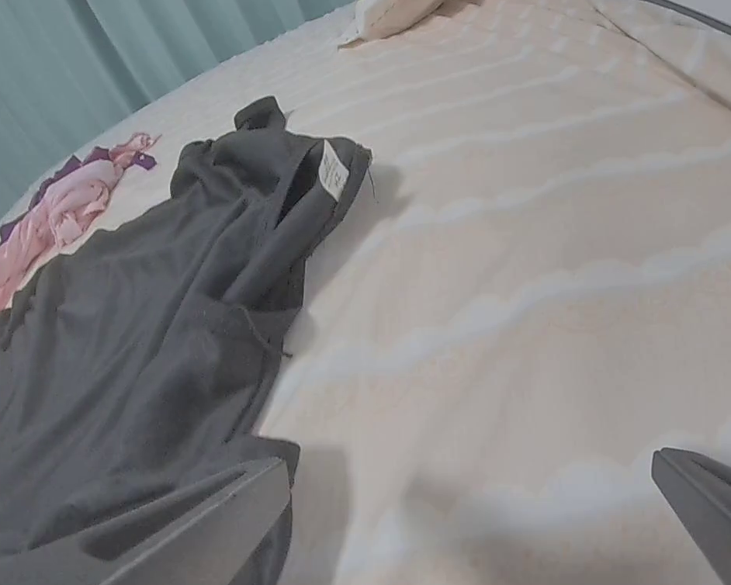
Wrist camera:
### what's the real distance the spot at (697, 89) to the spot at (719, 87)
(in inches) Number only.
1.0

### what's the real distance the spot at (255, 263) to the spot at (530, 17)
(in inches) Number only.
17.4

### what's the real distance the spot at (582, 505) to the spot at (402, 530)
(in inches) Number only.
2.3

